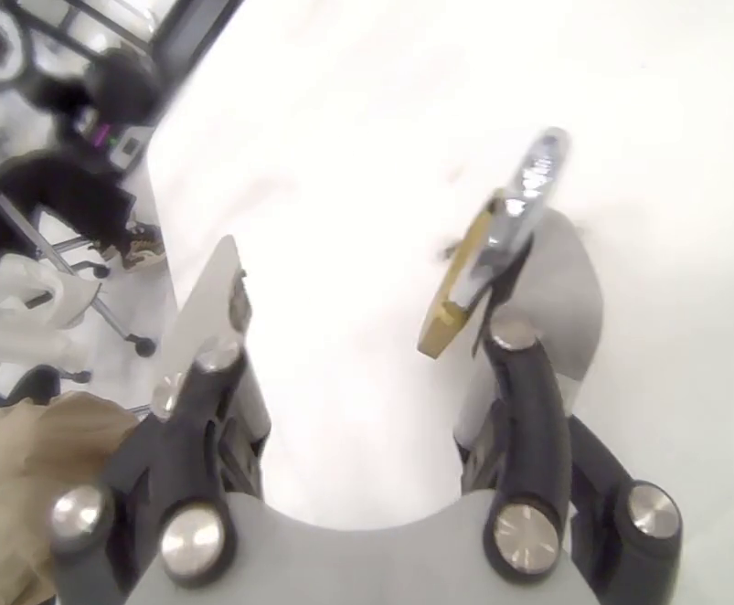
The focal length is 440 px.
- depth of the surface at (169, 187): 36.0 centimetres
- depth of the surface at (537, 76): 16.8 centimetres
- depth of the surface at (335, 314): 21.0 centimetres
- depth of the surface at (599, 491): 7.2 centimetres
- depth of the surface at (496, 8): 18.8 centimetres
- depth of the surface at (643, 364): 12.9 centimetres
